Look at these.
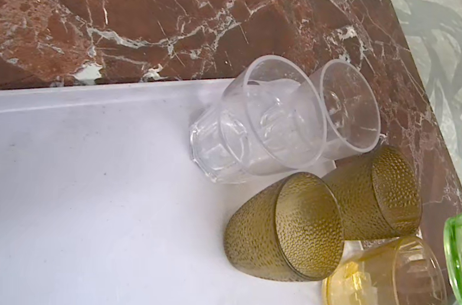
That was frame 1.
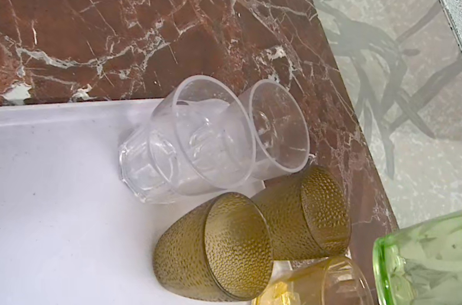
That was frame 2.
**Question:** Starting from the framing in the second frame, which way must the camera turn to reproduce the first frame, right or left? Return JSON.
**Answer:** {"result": "left"}

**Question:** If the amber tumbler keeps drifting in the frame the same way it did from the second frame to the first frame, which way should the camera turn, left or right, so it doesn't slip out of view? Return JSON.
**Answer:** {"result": "right"}

